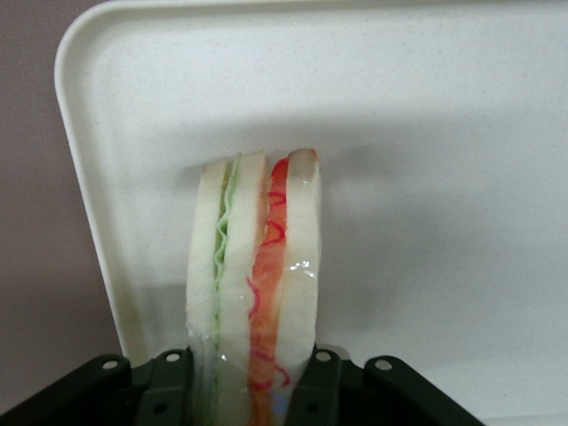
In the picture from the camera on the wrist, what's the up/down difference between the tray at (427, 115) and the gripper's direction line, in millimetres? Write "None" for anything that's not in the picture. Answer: up 100 mm
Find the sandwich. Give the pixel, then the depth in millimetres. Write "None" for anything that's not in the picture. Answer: (254, 285), 112 mm
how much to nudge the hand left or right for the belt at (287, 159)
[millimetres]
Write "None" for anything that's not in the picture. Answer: None
